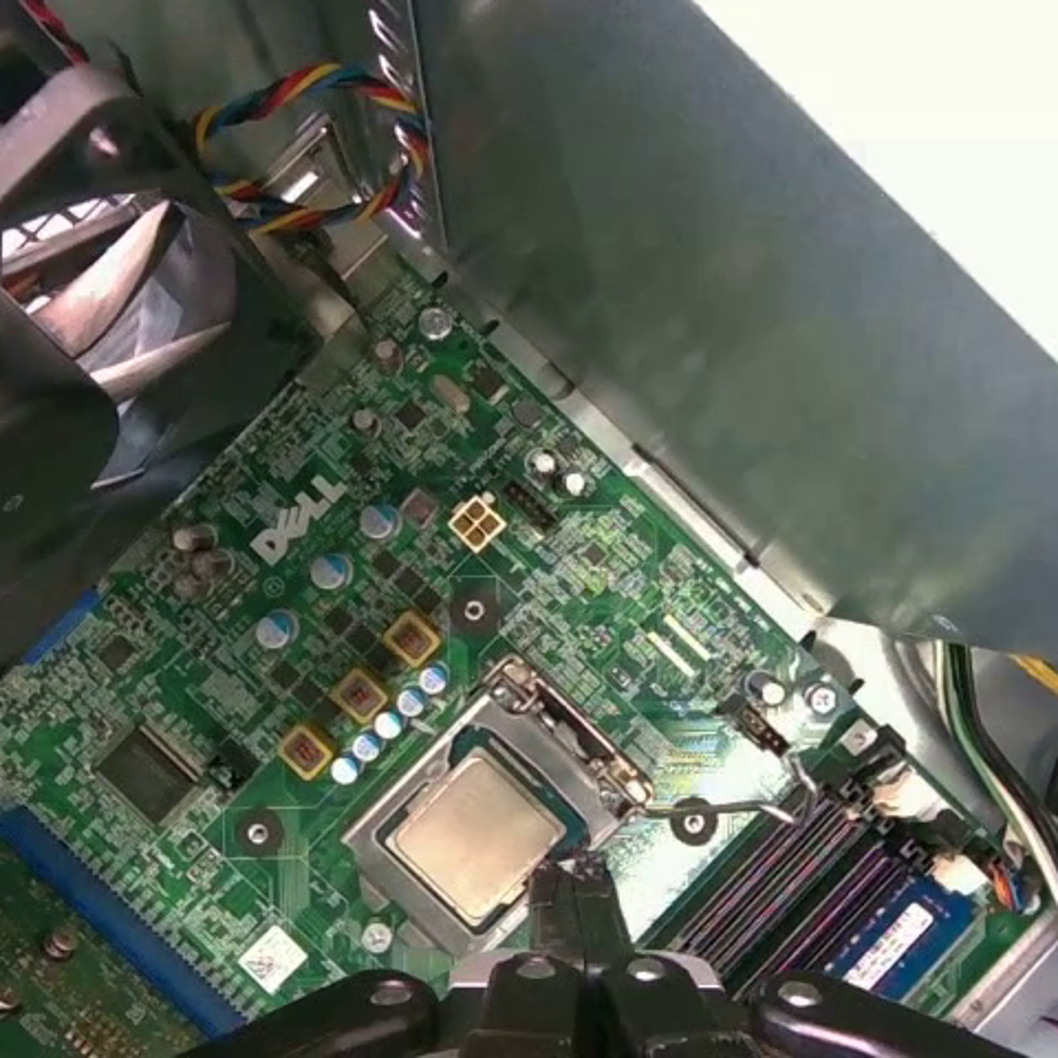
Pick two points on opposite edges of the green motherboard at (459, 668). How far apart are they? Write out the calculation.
Physical size ≈ 16.2 cm
Edge pixels: (168, 949), (645, 491)
Apparent size = √((645 - 168)² + (949 - 491)²) = 661 px
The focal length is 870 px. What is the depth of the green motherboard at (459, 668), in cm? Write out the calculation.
Depth = focal length × physical size / apparent size = 870 × 16.2 / 661 = 21.3 cm
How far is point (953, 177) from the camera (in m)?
0.074
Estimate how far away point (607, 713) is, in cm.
21.6
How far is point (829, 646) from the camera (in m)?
0.227
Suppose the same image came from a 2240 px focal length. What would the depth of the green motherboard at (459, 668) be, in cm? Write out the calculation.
Depth = focal length × physical size / apparent size = 2240 × 16.2 / 661 = 54.9 cm
